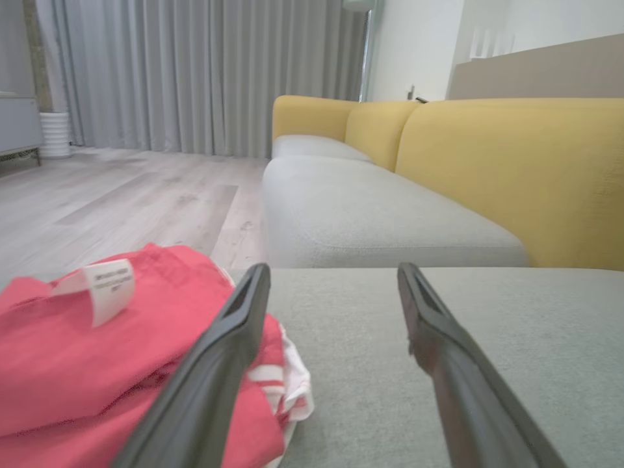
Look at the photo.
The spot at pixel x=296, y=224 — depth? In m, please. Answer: about 0.724 m
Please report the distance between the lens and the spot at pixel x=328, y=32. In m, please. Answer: about 3.240 m
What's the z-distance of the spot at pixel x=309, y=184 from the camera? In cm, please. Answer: about 95.3 cm
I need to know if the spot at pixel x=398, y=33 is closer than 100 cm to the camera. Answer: no
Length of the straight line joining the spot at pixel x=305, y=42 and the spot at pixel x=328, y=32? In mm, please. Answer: about 258 mm
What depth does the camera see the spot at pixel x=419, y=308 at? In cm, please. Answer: about 8.2 cm
